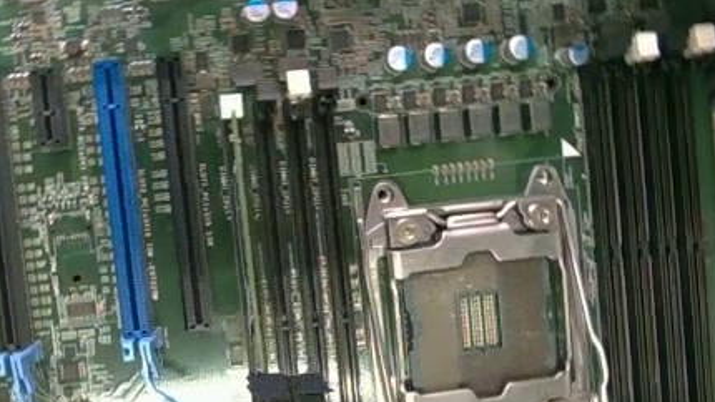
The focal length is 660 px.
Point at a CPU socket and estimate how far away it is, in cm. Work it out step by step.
Pixel: (479, 316)
Edges: (370, 327), (586, 306)
Span in pixels = √((586 - 370)² + (327 - 306)²) = 217 px
Physical span ≈ 7.7 cm
Distance = focal length × physical span / span in pixels = 660 × 7.7 / 217 = 23.4 cm
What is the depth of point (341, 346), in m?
0.22
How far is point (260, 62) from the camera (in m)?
0.22
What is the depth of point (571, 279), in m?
0.23
